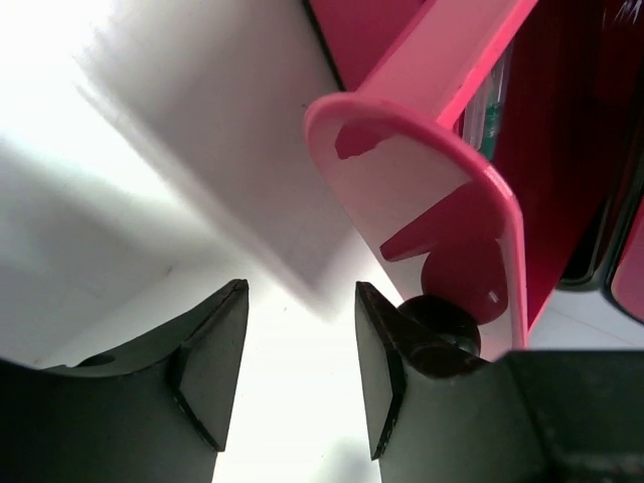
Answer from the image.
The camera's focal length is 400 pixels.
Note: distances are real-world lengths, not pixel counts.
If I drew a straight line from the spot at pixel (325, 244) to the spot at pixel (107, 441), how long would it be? About 178 millimetres, straight-line.
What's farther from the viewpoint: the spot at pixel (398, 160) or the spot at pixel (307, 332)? The spot at pixel (307, 332) sits farther back.
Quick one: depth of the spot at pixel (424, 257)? The camera is 118 millimetres from the spot at pixel (424, 257).
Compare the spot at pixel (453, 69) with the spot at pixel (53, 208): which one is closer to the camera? the spot at pixel (453, 69)
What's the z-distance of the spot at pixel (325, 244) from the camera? I'd estimate 228 millimetres.
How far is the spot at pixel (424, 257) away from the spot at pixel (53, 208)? About 115 millimetres.
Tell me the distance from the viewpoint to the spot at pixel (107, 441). Somewhere near 57 millimetres.
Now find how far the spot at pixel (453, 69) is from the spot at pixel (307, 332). Around 194 millimetres, point to point.
